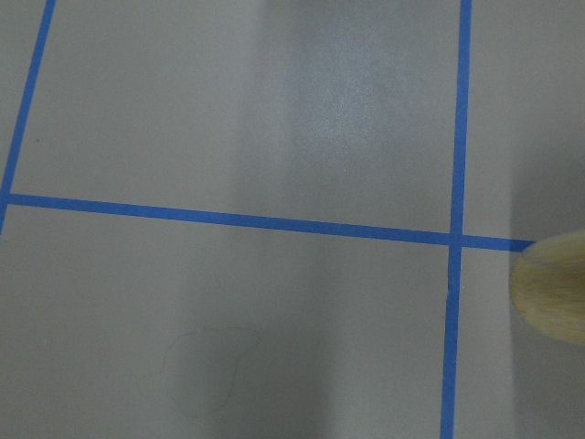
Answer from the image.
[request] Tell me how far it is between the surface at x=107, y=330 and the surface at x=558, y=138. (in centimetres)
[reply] 41.2
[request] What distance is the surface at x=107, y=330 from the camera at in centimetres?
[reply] 35.5
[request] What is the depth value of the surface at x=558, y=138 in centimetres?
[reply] 35.4
